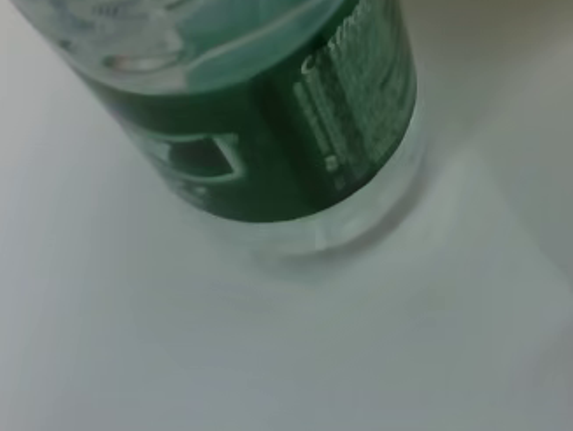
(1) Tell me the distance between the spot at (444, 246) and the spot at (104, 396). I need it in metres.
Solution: 0.083 m.
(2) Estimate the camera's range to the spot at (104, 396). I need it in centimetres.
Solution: 23.7 cm.
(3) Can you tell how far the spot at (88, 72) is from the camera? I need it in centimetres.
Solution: 16.9 cm.
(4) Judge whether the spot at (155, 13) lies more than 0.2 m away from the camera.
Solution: No.
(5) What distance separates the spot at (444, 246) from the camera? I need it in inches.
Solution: 9.1 in.
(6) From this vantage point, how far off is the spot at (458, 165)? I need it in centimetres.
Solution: 23.9 cm.
